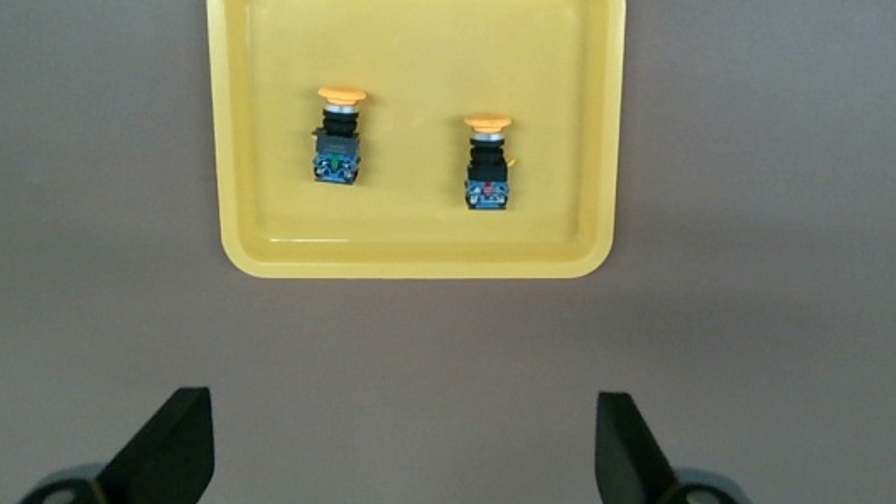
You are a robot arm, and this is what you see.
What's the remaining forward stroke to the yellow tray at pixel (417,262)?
0.397 metres
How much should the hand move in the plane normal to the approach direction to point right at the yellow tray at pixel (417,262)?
left: 0.018 metres, down: 0.065 metres
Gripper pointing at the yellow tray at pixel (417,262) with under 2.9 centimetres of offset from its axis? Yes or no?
no
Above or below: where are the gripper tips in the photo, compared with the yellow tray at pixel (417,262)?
below
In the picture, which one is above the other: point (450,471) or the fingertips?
the fingertips
